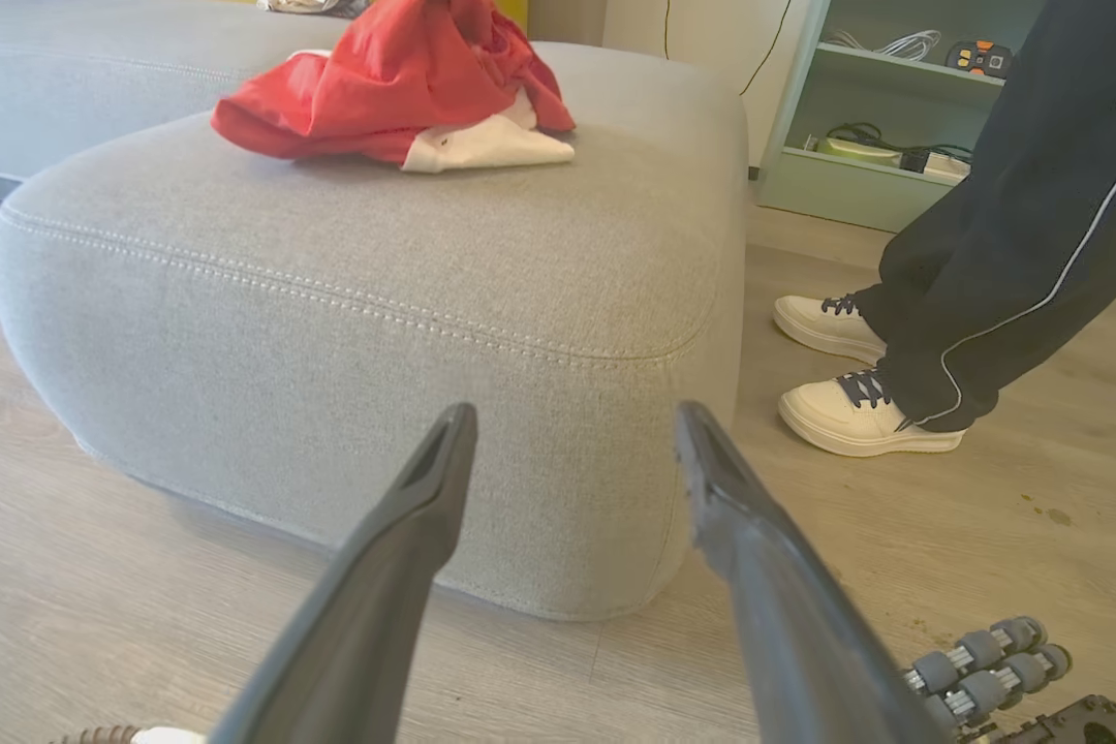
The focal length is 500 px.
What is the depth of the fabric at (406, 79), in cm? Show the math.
Actual span ~ 21.9 cm
Edges: (212, 120), (534, 53)
Span in pixels = sqrt((534 - 212)**2 + (120 - 53)**2) = 329 px
Distance from the camera = focal length * actual span / span in pixels = 500 * 21.9 / 329 = 33.3 cm
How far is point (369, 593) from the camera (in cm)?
6.4
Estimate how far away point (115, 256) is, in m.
0.299
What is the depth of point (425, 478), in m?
0.080
